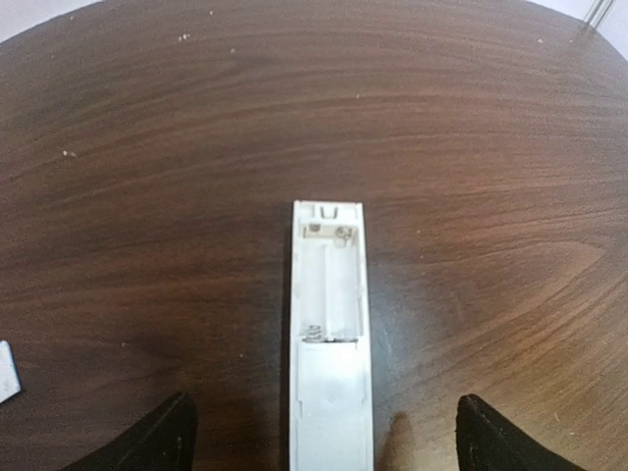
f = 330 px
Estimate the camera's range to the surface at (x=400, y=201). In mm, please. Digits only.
170

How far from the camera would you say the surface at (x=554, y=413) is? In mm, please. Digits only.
127

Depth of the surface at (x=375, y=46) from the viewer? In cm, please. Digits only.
23.6

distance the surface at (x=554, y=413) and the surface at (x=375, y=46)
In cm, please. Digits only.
28.4

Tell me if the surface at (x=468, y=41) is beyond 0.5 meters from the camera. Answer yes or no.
no

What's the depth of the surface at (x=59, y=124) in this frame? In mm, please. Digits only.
179

